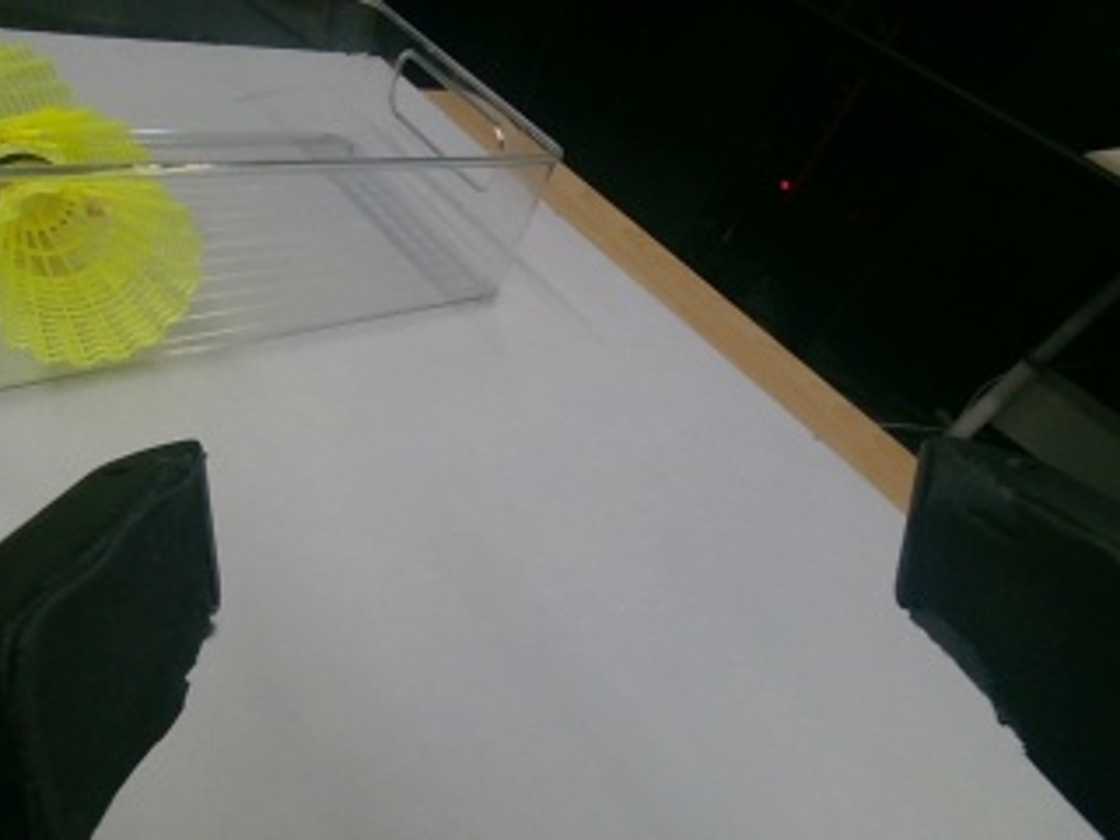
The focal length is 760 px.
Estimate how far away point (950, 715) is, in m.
0.275
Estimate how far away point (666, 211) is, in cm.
148.9
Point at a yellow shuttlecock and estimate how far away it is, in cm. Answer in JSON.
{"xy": [82, 239], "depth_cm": 21.6}
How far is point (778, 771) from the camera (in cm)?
23.3
